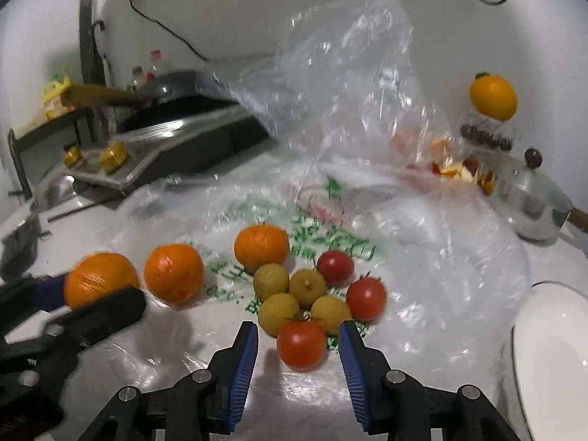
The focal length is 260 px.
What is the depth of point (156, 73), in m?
0.51
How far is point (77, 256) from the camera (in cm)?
21.7
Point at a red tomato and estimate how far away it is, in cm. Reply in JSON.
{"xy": [302, 340], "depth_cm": 13.1}
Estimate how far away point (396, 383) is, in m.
0.07
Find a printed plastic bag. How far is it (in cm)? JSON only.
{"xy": [339, 88], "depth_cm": 25.4}
